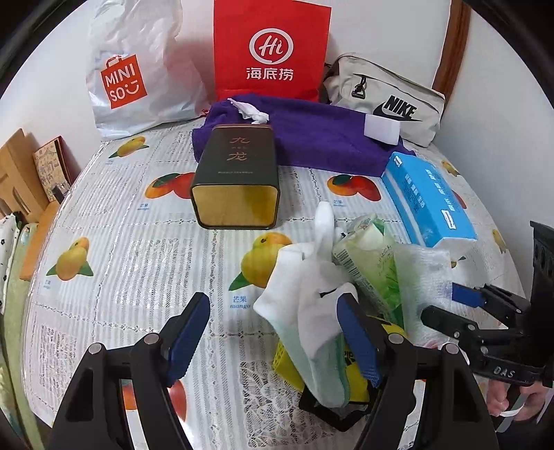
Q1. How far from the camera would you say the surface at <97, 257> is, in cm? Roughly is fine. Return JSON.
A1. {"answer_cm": 18}

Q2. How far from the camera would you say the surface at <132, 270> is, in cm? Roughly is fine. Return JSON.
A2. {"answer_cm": 18}

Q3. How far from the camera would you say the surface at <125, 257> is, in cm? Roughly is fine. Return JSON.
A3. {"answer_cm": 19}

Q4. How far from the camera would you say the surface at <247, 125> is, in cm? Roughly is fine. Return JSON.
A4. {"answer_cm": 24}

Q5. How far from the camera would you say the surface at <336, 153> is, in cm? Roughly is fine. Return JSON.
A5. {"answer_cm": 27}

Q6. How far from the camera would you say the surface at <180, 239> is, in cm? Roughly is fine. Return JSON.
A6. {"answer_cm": 21}

